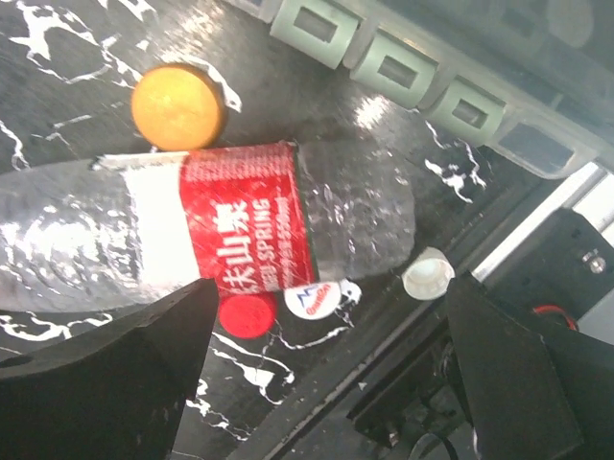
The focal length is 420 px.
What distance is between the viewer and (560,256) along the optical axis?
24.3 cm

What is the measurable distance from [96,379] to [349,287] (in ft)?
0.581

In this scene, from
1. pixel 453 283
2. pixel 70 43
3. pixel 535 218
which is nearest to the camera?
pixel 453 283

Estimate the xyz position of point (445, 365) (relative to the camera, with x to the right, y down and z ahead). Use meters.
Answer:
(0.082, 0.081, 0.240)

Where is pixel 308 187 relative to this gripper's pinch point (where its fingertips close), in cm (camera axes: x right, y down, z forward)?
(-0.8, -3.7, 1.5)

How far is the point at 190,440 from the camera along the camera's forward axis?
0.279 meters

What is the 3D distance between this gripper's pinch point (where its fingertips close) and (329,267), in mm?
22

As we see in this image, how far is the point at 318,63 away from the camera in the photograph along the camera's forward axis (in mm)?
196

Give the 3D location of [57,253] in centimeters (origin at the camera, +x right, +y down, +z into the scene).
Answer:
(-9.5, 0.9, 16.4)

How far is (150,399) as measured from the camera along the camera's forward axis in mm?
99

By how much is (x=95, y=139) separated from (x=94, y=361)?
0.152m

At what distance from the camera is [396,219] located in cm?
16.9

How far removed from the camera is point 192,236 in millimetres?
160

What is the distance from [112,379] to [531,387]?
3.33 inches

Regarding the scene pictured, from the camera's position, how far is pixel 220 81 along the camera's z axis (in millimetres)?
196

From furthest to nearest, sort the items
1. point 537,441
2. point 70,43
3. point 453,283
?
1. point 70,43
2. point 453,283
3. point 537,441

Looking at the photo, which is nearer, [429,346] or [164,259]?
[164,259]

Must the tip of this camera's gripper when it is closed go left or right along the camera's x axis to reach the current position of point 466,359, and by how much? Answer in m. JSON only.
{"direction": "right", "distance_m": 0.040}

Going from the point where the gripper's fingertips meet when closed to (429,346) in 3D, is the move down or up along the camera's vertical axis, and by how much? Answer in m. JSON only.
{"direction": "down", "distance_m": 0.053}

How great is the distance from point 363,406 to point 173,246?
0.186 meters

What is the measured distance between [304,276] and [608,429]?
0.400 ft

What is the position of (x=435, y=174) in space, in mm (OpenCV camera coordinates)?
(69, -30, 221)

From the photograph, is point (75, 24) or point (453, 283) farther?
point (75, 24)

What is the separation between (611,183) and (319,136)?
0.175 meters

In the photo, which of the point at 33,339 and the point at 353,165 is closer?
the point at 353,165

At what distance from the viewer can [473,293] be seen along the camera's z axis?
118 millimetres

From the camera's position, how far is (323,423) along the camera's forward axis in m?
0.287
